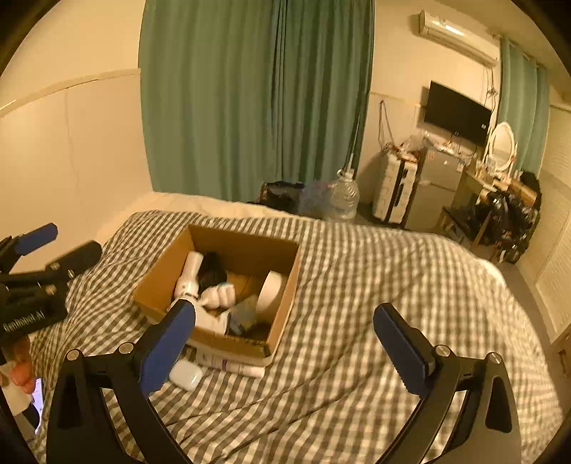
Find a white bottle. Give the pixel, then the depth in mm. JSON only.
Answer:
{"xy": [191, 270], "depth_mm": 386}

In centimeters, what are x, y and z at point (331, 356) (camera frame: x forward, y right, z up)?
(31.0, 7.3, -18.4)

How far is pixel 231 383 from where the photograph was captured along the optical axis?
0.282 m

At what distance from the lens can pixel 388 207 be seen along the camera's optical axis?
1773 millimetres

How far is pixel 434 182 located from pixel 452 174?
0.206 metres

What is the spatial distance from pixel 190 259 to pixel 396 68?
7.536 feet

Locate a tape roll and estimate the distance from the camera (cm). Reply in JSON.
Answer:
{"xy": [269, 291], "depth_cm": 30.2}

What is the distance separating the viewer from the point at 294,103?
6.374 ft

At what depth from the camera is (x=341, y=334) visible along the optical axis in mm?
338

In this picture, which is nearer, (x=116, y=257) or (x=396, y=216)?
(x=116, y=257)

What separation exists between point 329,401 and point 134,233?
59.0 centimetres

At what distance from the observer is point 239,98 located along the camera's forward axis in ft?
4.482

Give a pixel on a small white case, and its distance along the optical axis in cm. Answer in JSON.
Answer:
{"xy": [186, 374], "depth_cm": 27.6}

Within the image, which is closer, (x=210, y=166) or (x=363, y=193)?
(x=210, y=166)

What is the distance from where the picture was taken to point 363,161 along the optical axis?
2049mm

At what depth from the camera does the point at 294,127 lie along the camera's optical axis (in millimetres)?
2092

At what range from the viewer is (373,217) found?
1.962 m

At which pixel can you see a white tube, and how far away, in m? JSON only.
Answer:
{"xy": [228, 364], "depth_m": 0.295}

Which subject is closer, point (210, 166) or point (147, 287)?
point (147, 287)

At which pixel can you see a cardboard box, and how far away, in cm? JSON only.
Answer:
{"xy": [278, 321], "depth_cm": 27.4}

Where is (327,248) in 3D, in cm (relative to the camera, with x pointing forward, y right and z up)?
(48.4, 9.4, -2.0)

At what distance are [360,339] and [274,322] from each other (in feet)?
0.462
